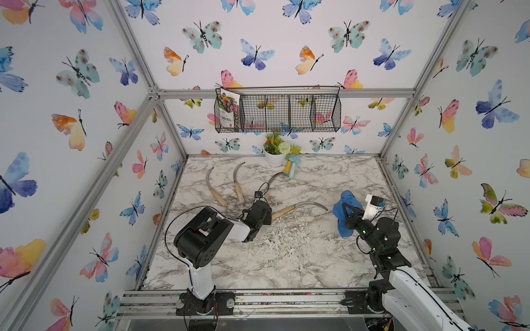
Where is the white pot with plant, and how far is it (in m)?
(277, 150), 1.071 m
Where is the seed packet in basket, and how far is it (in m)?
(228, 101), 0.895 m
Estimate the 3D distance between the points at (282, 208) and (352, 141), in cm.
56.8
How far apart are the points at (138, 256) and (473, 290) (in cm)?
124.6
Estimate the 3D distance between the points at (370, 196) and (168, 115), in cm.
99.2
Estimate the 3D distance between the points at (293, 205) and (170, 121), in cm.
75.6
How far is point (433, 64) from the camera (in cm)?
84.1
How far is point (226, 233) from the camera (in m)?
0.531
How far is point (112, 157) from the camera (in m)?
0.683
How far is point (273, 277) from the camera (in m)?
0.816
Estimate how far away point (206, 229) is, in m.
0.562
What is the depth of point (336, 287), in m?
0.794
